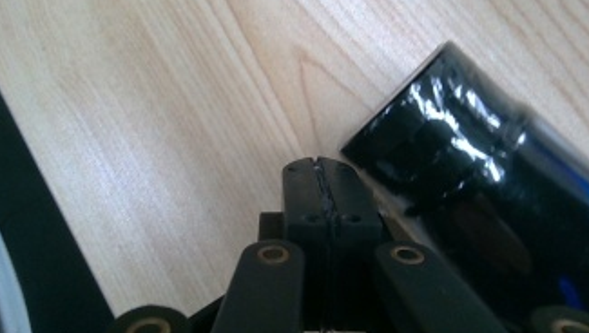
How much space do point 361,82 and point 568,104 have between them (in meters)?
0.06

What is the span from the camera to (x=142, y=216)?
13.3 centimetres

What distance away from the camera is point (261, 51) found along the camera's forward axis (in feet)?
0.42

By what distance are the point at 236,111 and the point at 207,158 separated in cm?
1.8

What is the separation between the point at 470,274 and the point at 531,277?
0.01 metres

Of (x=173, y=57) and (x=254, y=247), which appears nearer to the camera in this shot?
(x=254, y=247)

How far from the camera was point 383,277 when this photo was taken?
68 millimetres

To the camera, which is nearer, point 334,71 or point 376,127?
point 376,127

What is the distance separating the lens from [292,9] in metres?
0.13

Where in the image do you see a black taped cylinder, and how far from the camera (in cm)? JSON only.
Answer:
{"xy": [443, 145], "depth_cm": 8.4}

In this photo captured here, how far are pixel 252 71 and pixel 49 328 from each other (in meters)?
0.12

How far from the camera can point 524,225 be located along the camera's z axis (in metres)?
0.08

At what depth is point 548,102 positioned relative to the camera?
11.6cm

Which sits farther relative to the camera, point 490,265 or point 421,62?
point 421,62

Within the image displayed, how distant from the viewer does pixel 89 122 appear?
0.453 feet

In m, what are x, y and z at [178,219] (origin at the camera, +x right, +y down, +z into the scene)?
(-0.039, 0.018, 0.131)

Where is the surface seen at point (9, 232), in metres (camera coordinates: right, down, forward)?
(-0.105, 0.024, 0.141)

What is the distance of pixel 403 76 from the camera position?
0.12 m
